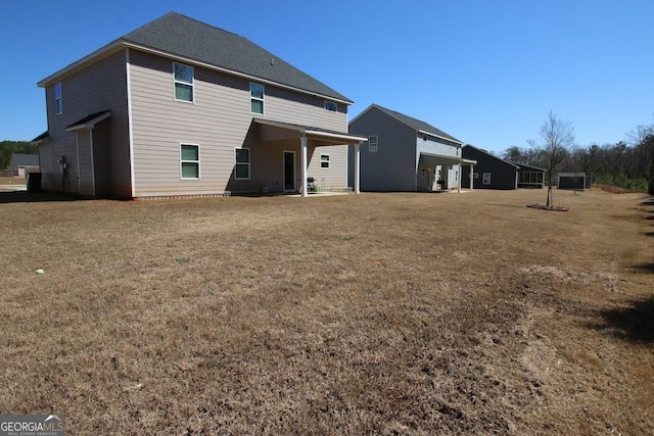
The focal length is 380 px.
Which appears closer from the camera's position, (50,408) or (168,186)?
(50,408)

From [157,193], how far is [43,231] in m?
6.89

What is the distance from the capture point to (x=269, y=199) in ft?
51.4

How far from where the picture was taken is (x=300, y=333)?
346 cm

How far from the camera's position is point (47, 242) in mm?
6730

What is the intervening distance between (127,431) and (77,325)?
1.76 metres

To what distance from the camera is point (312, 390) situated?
2607mm

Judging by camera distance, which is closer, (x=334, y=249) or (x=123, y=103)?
(x=334, y=249)

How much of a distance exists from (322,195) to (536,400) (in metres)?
16.6

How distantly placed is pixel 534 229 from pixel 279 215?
711 cm

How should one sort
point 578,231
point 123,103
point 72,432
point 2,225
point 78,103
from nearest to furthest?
point 72,432 < point 2,225 < point 578,231 < point 123,103 < point 78,103

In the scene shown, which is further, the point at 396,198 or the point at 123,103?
the point at 396,198

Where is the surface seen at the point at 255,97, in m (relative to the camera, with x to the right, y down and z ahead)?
(-3.42, -5.81, 18.17)

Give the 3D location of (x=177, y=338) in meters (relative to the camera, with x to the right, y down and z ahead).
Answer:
(-1.31, 1.05, 3.29)

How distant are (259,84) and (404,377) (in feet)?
57.8

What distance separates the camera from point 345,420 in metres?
2.32

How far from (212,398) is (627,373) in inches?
124

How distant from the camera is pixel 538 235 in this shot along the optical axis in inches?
367

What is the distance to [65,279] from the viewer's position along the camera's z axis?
474cm

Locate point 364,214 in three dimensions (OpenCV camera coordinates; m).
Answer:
(1.16, -0.10, 11.76)

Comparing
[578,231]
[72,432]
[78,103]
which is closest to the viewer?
[72,432]

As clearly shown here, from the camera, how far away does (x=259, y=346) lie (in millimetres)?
3186

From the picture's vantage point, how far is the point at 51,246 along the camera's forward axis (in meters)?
6.44
